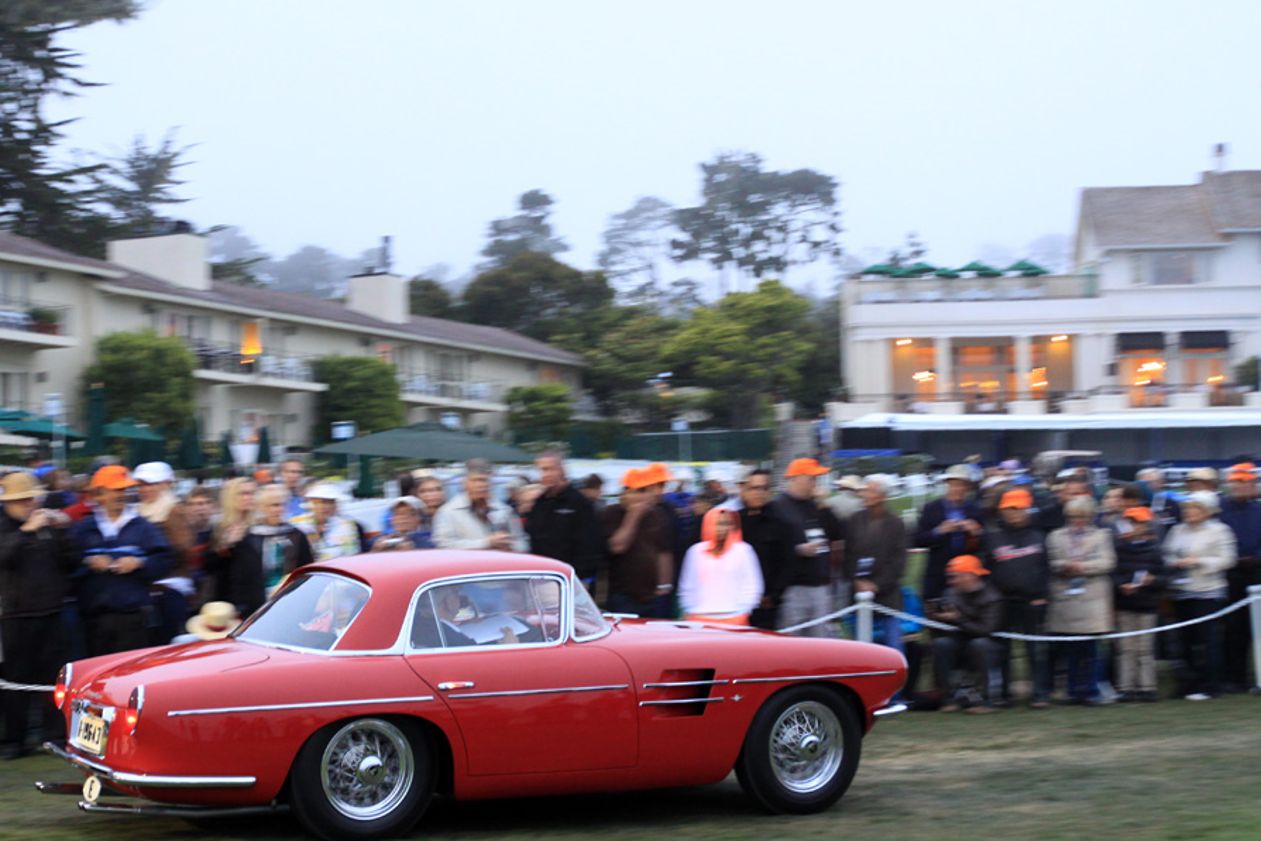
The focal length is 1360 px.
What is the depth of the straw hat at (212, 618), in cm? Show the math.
Endpoints: (186, 622), (240, 622)
Real size ≈ 33.5 cm
Size in the image = 240 - 186 = 54 px
Distance from the camera = focal length × real size / size in the image = 1360 × 33.5 / 54 = 843.7 cm
